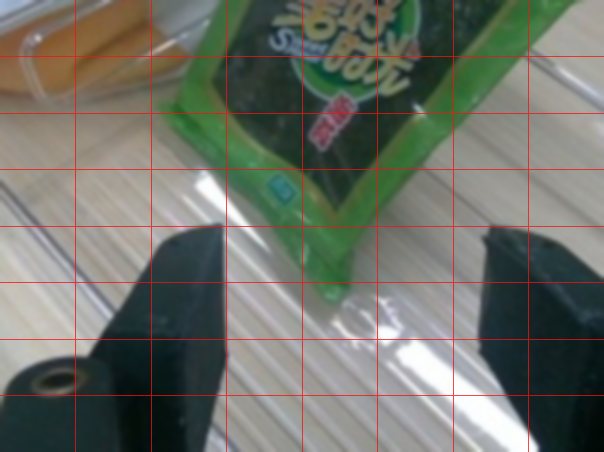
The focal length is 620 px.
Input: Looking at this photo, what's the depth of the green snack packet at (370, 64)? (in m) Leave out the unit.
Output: 0.21
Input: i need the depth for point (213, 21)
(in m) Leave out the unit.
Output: 0.24
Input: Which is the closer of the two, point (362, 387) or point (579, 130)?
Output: point (362, 387)
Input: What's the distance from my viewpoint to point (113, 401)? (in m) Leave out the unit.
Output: 0.06
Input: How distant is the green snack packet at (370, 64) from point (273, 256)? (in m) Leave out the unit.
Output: 0.08
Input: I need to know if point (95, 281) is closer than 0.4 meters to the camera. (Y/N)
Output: Y
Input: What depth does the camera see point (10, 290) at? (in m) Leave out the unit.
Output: 0.23
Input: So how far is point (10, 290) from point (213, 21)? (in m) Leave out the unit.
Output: 0.13
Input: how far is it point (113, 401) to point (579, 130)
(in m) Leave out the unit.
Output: 0.28
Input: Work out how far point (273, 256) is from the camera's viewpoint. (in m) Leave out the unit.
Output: 0.24
